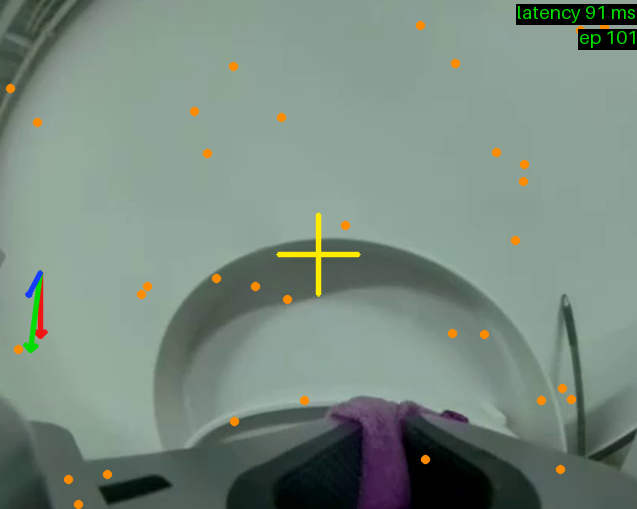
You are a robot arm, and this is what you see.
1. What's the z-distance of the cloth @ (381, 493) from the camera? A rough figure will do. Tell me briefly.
The distance from the camera to the cloth @ (381, 493) is 7cm.
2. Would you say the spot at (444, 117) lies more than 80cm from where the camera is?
No
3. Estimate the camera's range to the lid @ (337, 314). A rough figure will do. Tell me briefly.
The z-distance from the camera to the lid @ (337, 314) is 18cm.
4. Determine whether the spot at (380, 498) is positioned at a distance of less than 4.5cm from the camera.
No
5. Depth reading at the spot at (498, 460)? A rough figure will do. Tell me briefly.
The range from the camera to the spot at (498, 460) is 4cm.
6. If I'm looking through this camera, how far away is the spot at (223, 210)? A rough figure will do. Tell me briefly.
The depth of the spot at (223, 210) is 52cm.
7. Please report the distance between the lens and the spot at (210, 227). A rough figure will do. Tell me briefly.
Relative to the camera, the spot at (210, 227) sits at a depth of 53cm.
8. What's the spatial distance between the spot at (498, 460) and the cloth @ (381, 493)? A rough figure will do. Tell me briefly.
A string stretched from the spot at (498, 460) to the cloth @ (381, 493) would measure 6cm.
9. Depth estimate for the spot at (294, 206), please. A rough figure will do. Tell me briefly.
The spot at (294, 206) sits 48cm from the camera.
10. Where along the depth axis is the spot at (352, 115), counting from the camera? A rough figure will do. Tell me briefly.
Relative to the camera, the spot at (352, 115) sits at a depth of 45cm.
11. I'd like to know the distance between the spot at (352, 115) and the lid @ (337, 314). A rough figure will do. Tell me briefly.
From the spot at (352, 115) to the lid @ (337, 314) it is 42cm.
